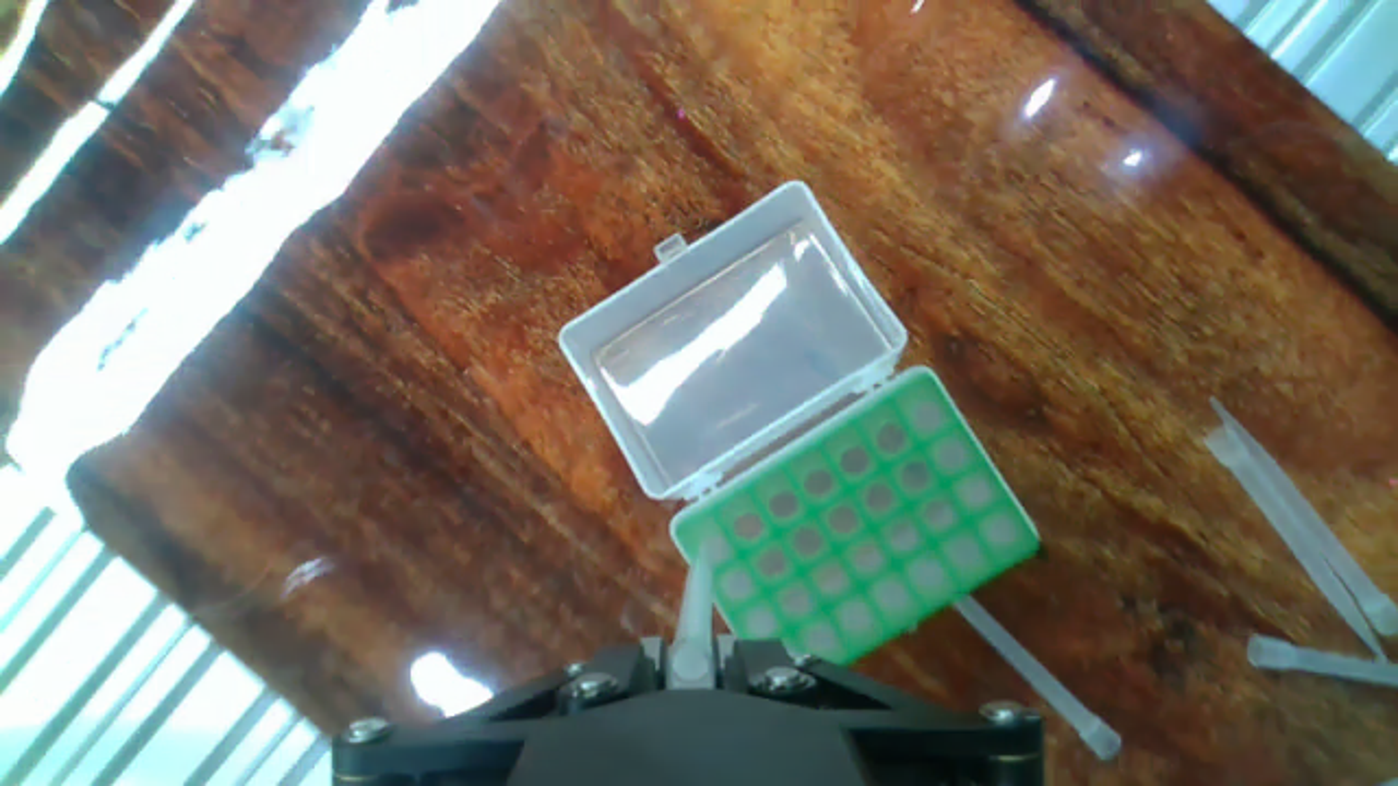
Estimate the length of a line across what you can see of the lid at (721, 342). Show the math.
True size ~ 15.2 cm
Edge pixels: (605, 417), (852, 259)
Apparent size = sqrt((852 - 605)**2 + (417 - 259)**2) = 293 px
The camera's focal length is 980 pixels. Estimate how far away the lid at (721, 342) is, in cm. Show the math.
Distance = focal length * true size / apparent size = 980 * 15.2 / 293 = 50.8 cm
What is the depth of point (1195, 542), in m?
0.52
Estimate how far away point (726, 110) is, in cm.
52.8
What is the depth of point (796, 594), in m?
0.40
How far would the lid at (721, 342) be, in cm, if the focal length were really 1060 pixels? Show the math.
Distance = focal length * true size / apparent size = 1060 * 15.2 / 293 = 55.0 cm
